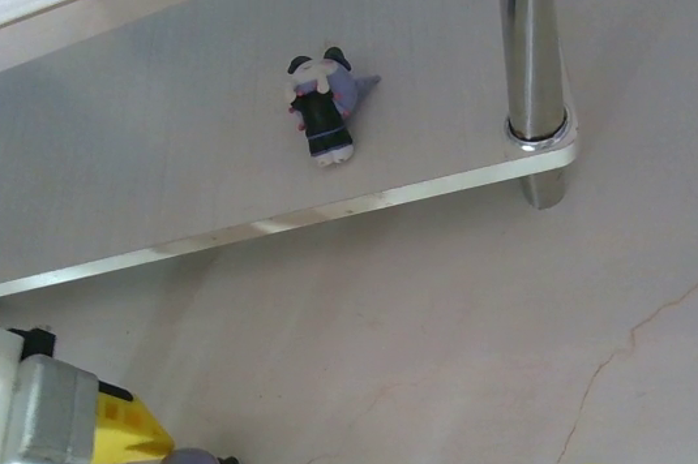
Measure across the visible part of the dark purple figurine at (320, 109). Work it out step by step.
Physical span ≈ 5.1 cm
Opposite edges: (308, 144), (342, 52)
Span in the image = √((342 - 308)² + (144 - 52)²) = 98 px
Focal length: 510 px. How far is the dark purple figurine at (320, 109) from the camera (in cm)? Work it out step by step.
Distance from the camera = focal length × physical span / span in the image = 510 × 5.1 / 98 = 26.5 cm
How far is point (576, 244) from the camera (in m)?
0.29
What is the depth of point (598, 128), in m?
0.31
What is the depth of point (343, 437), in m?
0.30
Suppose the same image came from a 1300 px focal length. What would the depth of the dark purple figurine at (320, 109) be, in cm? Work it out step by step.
Distance from the camera = focal length × physical span / span in the image = 1300 × 5.1 / 98 = 67.7 cm
